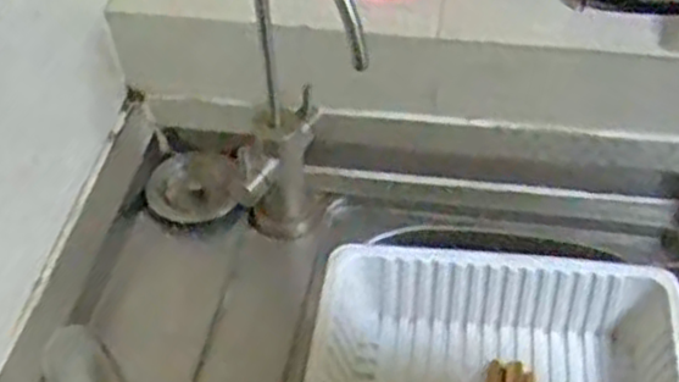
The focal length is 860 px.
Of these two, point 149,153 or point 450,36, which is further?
point 149,153

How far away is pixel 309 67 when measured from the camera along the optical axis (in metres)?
0.733

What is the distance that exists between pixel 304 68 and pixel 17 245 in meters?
0.268

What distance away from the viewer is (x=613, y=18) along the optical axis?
2.245ft

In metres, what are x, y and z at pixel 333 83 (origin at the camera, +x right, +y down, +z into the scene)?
(-0.004, -0.091, 0.741)

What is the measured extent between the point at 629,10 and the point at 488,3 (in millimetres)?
124

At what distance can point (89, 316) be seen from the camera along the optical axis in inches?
27.18

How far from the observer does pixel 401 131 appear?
0.759m

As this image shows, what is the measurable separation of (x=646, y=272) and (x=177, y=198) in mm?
407

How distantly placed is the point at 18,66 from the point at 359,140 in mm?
282

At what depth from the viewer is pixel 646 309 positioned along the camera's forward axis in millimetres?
707

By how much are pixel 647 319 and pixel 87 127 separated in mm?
486

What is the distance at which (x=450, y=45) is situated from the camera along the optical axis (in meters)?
0.695

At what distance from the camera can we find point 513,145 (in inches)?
29.19

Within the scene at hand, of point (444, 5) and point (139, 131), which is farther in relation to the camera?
point (139, 131)

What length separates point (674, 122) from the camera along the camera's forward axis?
0.701m

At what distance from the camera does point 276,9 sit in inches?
27.47

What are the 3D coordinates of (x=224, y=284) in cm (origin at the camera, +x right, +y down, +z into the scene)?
(-9.3, 7.7, 71.2)

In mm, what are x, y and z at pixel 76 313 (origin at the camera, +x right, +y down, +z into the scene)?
(-205, 96, 687)

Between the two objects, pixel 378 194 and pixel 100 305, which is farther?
pixel 378 194

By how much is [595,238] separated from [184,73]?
0.384m
